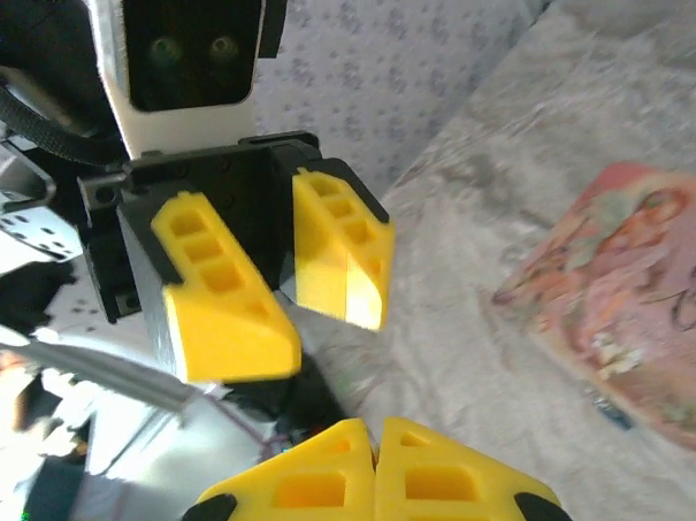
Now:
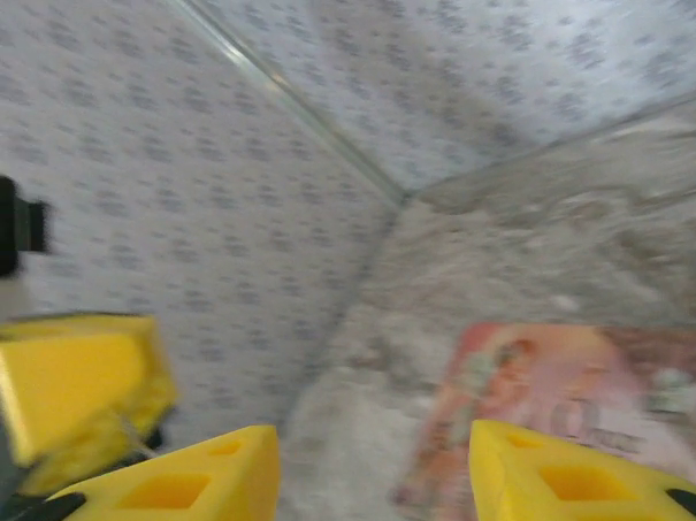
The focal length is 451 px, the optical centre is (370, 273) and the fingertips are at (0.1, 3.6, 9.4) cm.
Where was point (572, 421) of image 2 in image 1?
out of view
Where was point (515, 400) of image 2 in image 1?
[649, 246]
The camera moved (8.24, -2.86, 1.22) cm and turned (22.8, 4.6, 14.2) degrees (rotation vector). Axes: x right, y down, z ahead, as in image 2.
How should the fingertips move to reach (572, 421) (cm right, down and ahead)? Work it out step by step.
Match in image 1: out of view, so can't triangulate
Depth by eye ~ 29.1 cm
Right of the camera ~ 13.2 cm
Down from the camera ~ 9.7 cm
Offset = (right, down, depth) - fingertips = (13.2, 9.7, 29.1) - (0.1, 3.6, 9.4) = (13.1, 6.1, 19.7) cm
Would closing now pinch that exact spot? no
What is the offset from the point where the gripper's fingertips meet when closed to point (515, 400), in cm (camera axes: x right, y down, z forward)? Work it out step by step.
Match in image 1: (649, 246)
Lens distortion: small
Corrected for the turn = (649, 246) rotated by (-22.8, -4.6, -14.2) degrees = (615, 362)
Disparity in x = 615 - 515 = 100 px
Pixels from centre = 615 - 370 = 245 px
Depth = (focal length * move right - pixels from centre * move ahead) / disparity = (451 * 8.24 - 245 * 1.22) / 100 = (3716.24 - 298.9) / 100 = 3417.34 / 100 = 34.2 cm
Right of the camera ~ 11.1 cm
Down from the camera ~ 9.8 cm
Offset = (right, down, depth) - fingertips = (11.1, 9.8, 34.2) - (0.1, 3.6, 9.4) = (11.0, 6.2, 24.8) cm
Would closing now pinch that exact spot? no
